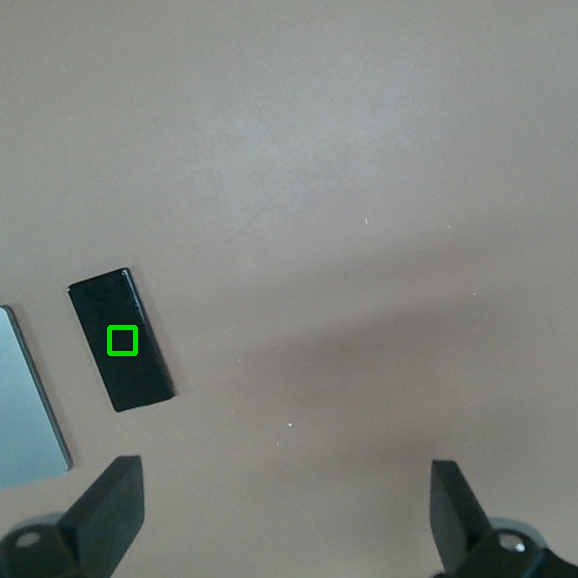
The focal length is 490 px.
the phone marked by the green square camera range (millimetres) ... 554
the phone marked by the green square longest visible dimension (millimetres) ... 159
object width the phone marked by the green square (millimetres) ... 77
